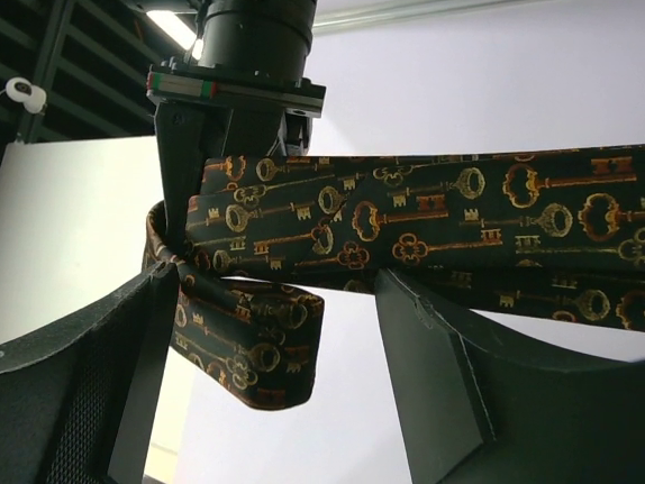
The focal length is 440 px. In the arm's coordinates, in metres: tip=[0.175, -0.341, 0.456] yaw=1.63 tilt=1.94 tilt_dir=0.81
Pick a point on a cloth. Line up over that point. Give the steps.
Cloth: at (526, 234)
Spot straight below the gripper: (276, 270)
Offset right in the image ≈ 0.016 m
Offset up in the image ≈ -0.016 m (measured in the arm's xy plane; from this camera angle, the point appears above the landing spot)
Image right, in the arm's axes = (cos(yaw), sin(yaw)) = (cos(1.63), sin(1.63)) = (-0.059, 0.998)
Image up, in the arm's axes = (-sin(yaw), cos(yaw)) = (-0.998, -0.059)
Move = offset right · image right + offset up · image up = 0.016 · (-0.059, 0.998) + (-0.016) · (-0.998, -0.059) = (0.015, 0.017) m
Target = tip + move = (0.175, -0.341) + (0.015, 0.017) = (0.190, -0.324) m
Distance to move = √(0.015² + 0.017²) = 0.023 m
Lined up before the move (within 0.02 m)? 0.023 ≥ 0.02, so no
